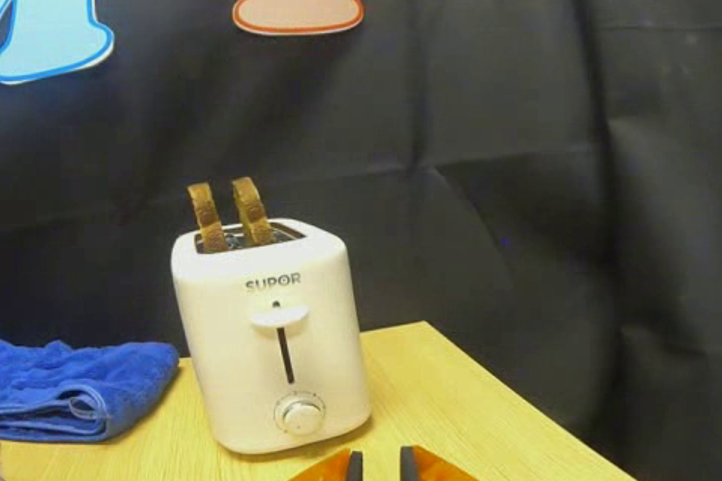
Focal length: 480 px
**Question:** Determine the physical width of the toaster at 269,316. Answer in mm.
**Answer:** Roughly 120 mm.

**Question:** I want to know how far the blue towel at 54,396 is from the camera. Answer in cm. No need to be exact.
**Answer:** Estimated at 34 cm.

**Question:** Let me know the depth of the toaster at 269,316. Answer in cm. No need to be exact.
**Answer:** 30 cm or so.

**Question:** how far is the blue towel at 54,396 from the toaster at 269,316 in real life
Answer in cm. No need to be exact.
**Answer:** I'd say 24 cm.

